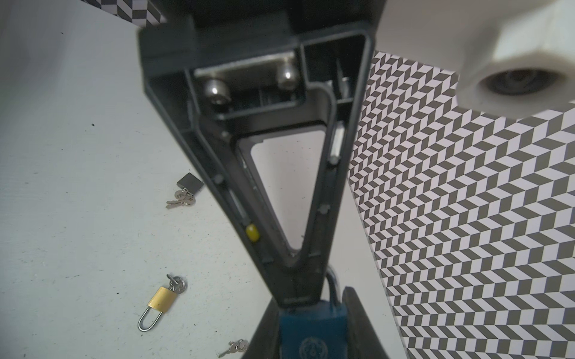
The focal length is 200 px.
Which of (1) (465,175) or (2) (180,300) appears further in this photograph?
(1) (465,175)

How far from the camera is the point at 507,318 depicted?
398 mm

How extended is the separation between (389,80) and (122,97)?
664 millimetres

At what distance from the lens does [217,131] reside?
6.7 cm

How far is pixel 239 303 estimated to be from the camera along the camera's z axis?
1.089ft

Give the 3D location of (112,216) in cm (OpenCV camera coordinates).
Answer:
(-27.7, 3.5, 28.1)

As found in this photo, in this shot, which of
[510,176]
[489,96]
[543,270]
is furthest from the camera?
[510,176]

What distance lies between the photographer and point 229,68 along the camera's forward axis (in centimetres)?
5.1

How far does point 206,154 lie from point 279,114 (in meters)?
0.026

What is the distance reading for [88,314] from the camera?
233 millimetres

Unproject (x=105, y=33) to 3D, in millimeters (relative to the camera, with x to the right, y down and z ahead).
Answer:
(-391, -282, 385)

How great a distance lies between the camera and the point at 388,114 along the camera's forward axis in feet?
2.043

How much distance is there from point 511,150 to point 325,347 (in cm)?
55.5

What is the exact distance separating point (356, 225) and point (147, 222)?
483mm

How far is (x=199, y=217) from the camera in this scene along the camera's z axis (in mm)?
350

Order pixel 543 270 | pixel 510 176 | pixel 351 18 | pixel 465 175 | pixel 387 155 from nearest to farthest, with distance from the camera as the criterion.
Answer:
pixel 351 18, pixel 543 270, pixel 510 176, pixel 465 175, pixel 387 155

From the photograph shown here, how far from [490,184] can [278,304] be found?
0.547 metres

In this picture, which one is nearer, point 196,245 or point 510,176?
point 196,245

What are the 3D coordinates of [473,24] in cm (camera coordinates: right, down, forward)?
(5.0, -4.8, 6.1)

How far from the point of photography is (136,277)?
270 millimetres

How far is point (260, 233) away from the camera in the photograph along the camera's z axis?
69mm

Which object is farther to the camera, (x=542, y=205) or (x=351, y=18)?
(x=542, y=205)

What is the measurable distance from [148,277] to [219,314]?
0.113 m
